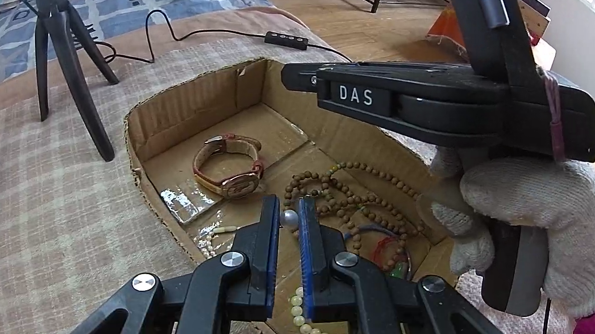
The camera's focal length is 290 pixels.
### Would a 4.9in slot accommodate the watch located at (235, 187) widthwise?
Yes

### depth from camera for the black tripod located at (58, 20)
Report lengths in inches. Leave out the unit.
7.2

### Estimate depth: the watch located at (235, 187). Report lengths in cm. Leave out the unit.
22.4

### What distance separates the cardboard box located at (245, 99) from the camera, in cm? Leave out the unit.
30.6

